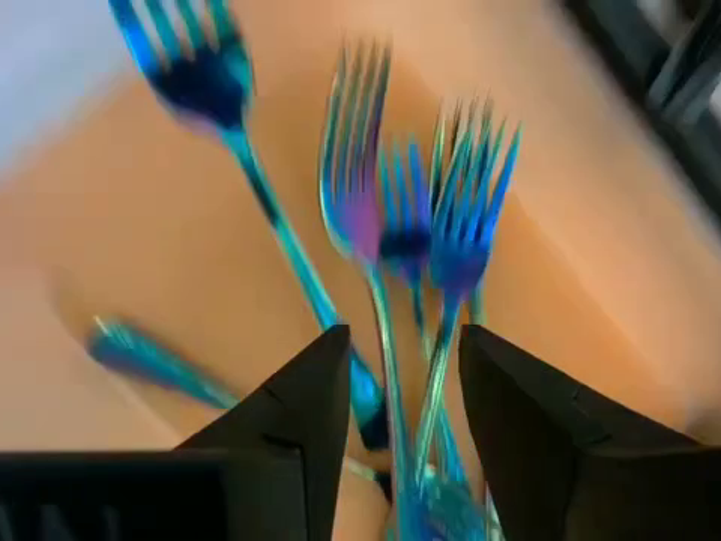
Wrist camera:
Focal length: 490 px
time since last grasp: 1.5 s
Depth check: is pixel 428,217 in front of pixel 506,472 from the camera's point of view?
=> no
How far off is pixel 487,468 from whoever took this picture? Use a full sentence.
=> Measured from the camera, pixel 487,468 is 9.2 centimeters away.
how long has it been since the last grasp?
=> 1.5 seconds
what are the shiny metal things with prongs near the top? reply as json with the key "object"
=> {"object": "forks"}
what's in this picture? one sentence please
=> a dark two-fingered gripper is held over a bunch of shiny, rainbow-tinted cutlery lying on a tan surface.
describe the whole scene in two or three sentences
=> several forks with a blue, teal and purple metallic finish are spread over a tan surface, with another utensil's handle off to the left. two black gripper fingers reach in from the bottom of the view. the background is blurry, with something dark in the upper right corner.
